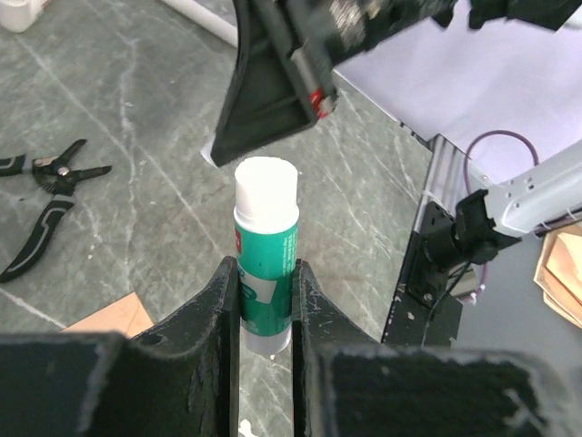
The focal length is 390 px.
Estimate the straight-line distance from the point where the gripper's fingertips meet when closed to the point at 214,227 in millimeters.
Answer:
349

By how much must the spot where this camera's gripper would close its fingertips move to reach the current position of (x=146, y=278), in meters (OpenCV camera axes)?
(-0.149, 0.046, 0.274)

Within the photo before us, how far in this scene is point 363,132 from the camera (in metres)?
0.70

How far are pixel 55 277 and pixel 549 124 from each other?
2.688 feet

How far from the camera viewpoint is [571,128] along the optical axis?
2.338 feet

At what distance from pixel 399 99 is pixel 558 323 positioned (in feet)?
1.75

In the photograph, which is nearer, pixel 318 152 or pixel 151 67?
pixel 151 67

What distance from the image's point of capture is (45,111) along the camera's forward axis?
1.457ft

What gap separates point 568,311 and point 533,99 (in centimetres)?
41.7

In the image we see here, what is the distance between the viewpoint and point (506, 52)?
66.0 centimetres

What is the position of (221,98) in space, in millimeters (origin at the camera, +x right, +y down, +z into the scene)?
(-103, -176, 578)

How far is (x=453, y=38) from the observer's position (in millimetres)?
674

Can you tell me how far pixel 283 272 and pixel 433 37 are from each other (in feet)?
2.30

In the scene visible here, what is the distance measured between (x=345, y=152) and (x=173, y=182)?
300 mm

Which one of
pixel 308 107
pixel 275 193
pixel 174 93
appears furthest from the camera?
pixel 174 93

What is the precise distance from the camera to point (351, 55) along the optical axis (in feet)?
0.91

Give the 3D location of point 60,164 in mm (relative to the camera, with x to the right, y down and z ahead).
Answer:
(-249, -58, 419)

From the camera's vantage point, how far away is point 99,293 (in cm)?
39.5

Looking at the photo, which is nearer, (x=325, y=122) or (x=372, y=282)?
(x=372, y=282)

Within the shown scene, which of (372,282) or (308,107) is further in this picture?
(372,282)

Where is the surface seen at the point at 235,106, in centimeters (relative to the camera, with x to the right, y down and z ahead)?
(-4.0, -8.2, 28.5)

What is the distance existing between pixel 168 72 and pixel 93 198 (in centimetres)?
22.4

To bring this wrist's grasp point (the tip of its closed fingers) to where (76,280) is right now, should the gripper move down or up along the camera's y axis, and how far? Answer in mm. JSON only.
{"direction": "down", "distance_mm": 44}

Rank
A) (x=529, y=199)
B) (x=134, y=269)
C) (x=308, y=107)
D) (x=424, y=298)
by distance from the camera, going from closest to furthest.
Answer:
(x=308, y=107) → (x=134, y=269) → (x=529, y=199) → (x=424, y=298)

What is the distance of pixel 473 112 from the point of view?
2.489ft

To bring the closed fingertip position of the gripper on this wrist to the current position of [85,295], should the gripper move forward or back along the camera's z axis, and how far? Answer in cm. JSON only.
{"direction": "forward", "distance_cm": 23.9}

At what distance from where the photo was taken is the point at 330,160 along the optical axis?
0.64 metres
